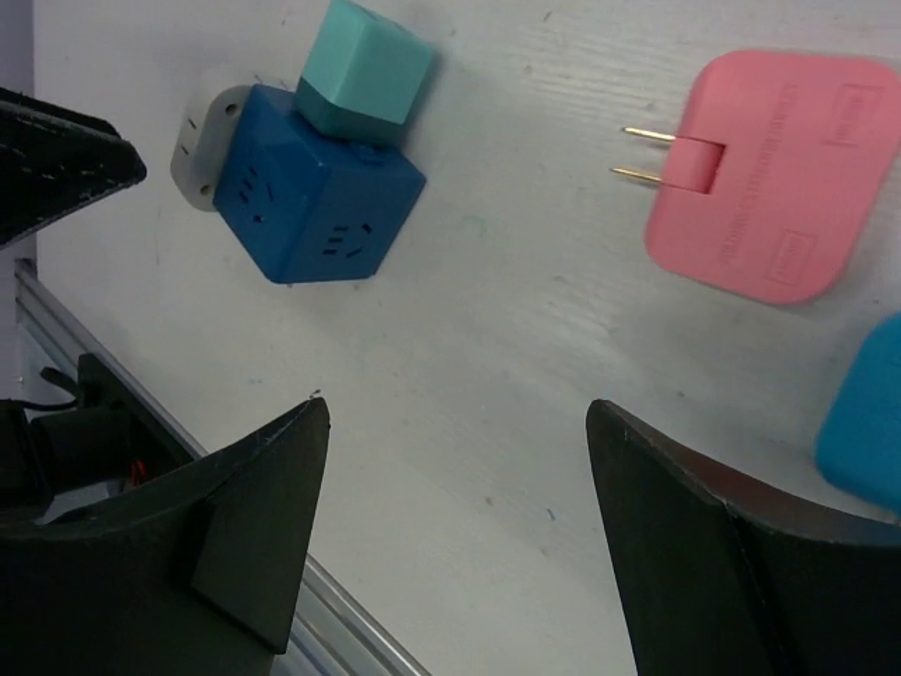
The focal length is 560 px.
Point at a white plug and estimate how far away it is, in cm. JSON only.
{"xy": [214, 109], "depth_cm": 22.1}
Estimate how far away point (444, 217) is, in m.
0.24
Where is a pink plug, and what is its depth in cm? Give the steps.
Location: (783, 148)
Opposite edges: (713, 285), (790, 53)
Apparent size = √((790 − 713)² + (285 − 53)²) = 244 px
Real size ≈ 6.4 cm
Depth = focal length × real size ÷ apparent size = 560 × 6.4 ÷ 244 = 14.7 cm
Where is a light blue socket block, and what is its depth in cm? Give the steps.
Location: (368, 64)
Opposite edges: (315, 41), (420, 87)
Apparent size = √((420 − 315)² + (87 − 41)²) = 115 px
Real size ≈ 4.3 cm
Depth = focal length × real size ÷ apparent size = 560 × 4.3 ÷ 115 = 20.9 cm
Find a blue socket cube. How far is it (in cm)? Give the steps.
Location: (317, 207)
Opposite edges: (226, 157), (390, 246)
Apparent size = √((390 − 226)² + (246 − 157)²) = 187 px
Real size ≈ 7.8 cm
Depth = focal length × real size ÷ apparent size = 560 × 7.8 ÷ 187 = 23.4 cm
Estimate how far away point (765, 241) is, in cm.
15.5
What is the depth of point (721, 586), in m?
0.07
